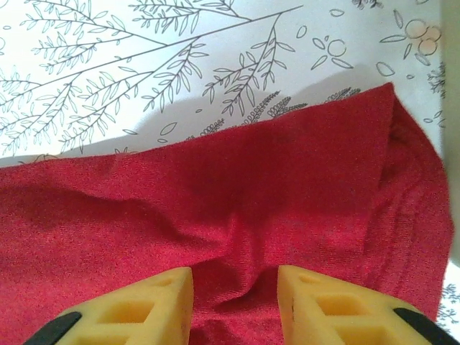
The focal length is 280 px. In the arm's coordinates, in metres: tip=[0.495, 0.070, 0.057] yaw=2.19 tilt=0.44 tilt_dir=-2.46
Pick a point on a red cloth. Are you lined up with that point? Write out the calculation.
Red cloth: at (333, 190)
Where the gripper would land: (237, 250)
Offset right in the picture: about 0.043 m
Offset up in the picture: about 0.027 m
Picture right, in the arm's axes = (cos(yaw), sin(yaw)) = (cos(2.19), sin(2.19)) = (-0.580, 0.814)
Picture up, in the arm's axes = (-sin(yaw), cos(yaw)) = (-0.814, -0.580)
Move = offset right * picture right + offset up * picture up = 0.043 * (-0.580, 0.814) + 0.027 * (-0.814, -0.580) = (-0.047, 0.019) m
Target = tip + move = (0.495, 0.070) + (-0.047, 0.019) = (0.448, 0.089) m
Length of the move = sqrt((-0.047)^2 + 0.019^2) = 0.051 m
Lined up (within 0.02 m)? 0.051 >= 0.02, so no
